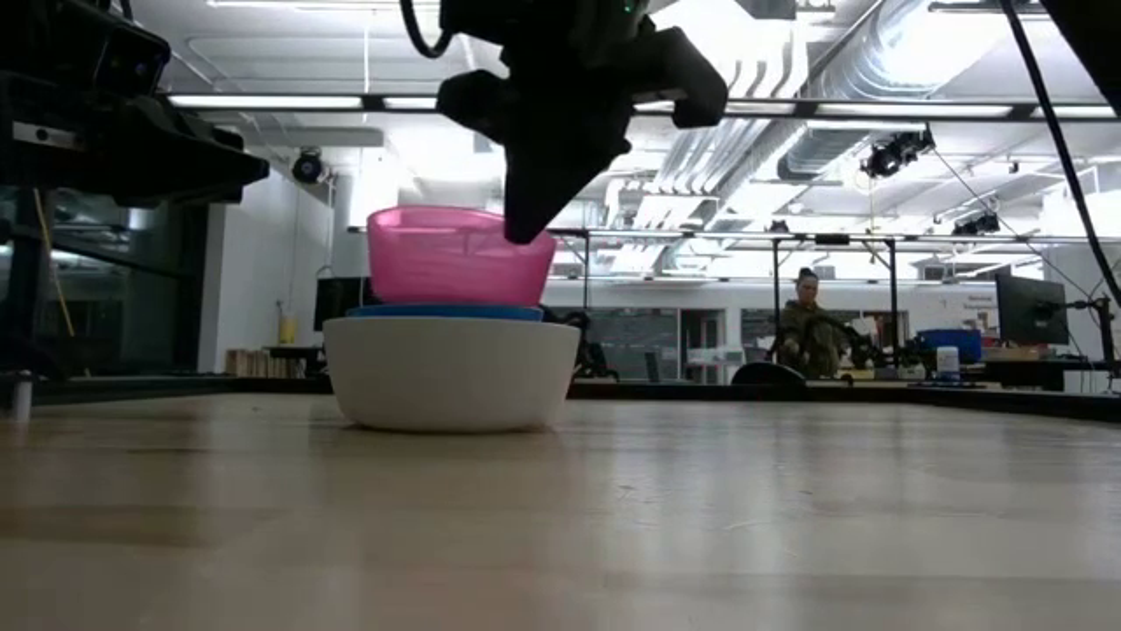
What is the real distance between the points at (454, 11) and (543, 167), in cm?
8.5
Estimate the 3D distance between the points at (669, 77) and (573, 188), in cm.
8.9
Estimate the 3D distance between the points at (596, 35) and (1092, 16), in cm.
33.1
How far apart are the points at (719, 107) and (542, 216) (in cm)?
10.6
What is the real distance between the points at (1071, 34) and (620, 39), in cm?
34.4
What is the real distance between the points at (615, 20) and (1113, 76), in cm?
33.9
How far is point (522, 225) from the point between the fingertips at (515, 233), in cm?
0.8
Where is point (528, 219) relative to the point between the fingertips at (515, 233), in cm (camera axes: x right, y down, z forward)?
0.7, -0.7, -0.5
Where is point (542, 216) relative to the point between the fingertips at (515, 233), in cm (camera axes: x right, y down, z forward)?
1.5, -1.0, -0.1
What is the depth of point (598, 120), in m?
0.295
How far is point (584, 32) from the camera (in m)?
0.290
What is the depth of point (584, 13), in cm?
28.8
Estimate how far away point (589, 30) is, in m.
0.292
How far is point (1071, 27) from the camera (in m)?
0.378
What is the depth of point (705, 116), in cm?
27.0
